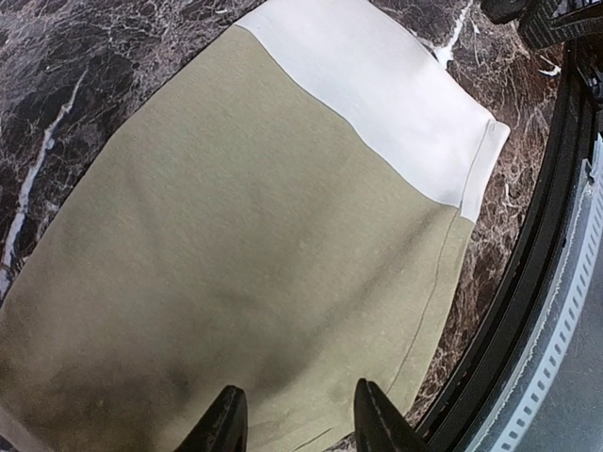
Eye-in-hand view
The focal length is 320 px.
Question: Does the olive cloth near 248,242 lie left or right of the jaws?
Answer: left

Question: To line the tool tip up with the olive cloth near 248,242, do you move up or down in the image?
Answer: up

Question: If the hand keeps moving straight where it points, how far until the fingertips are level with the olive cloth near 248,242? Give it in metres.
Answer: about 0.051 metres

